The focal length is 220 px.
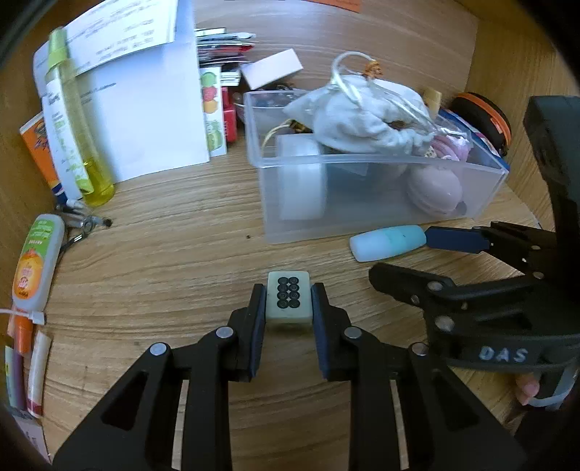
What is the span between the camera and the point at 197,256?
15.4 cm

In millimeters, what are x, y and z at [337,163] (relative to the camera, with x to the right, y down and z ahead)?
(25, -39, 116)

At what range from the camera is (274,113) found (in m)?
0.234

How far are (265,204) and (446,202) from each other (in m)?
0.162

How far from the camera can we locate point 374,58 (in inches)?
10.92

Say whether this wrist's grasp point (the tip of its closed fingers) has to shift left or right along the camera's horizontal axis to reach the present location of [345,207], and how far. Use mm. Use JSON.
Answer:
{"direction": "right", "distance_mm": 37}

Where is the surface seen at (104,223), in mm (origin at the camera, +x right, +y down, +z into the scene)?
(-183, -12, 162)

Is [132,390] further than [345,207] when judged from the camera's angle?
No

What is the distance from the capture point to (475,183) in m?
0.151

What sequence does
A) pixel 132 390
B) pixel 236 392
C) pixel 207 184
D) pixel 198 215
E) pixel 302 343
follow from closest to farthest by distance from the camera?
pixel 132 390 < pixel 236 392 < pixel 302 343 < pixel 198 215 < pixel 207 184

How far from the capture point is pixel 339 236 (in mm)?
175

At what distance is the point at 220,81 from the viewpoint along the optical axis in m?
0.188

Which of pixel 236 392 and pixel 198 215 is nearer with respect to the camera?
pixel 236 392

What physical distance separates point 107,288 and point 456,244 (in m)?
0.279

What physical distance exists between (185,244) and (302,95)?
0.199 meters

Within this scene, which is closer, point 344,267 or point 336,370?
point 336,370

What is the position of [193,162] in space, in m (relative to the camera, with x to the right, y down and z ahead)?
(-0.114, -0.084, 0.232)

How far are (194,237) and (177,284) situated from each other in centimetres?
4.3

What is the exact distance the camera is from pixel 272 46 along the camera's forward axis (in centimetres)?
24.2

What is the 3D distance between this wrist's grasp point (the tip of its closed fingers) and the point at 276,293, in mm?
16

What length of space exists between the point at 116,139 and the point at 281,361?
0.269 meters

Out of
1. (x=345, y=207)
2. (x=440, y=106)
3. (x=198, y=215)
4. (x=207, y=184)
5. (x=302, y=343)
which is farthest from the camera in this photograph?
(x=440, y=106)

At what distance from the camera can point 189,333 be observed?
0.385 ft

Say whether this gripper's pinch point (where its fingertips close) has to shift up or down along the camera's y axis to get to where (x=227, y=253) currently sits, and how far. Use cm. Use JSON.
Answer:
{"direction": "up", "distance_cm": 2.2}

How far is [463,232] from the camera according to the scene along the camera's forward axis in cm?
13.7

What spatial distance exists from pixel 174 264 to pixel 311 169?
0.382 ft

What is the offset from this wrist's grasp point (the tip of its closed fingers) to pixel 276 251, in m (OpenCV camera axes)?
(-0.011, -0.023, 0.032)
